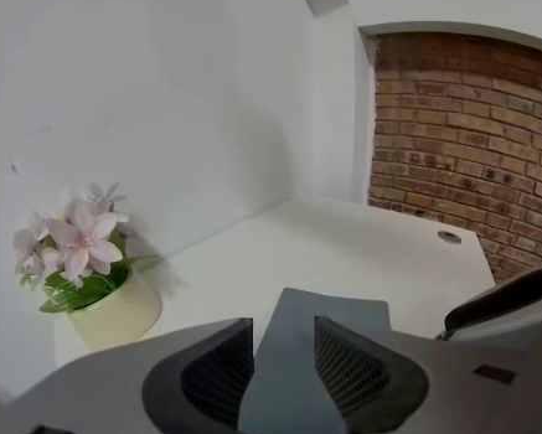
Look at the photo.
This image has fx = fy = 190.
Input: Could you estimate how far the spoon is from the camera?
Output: No spoon in view, so I can't say.
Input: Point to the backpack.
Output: I can't spot any backpack.
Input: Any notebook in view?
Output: yes
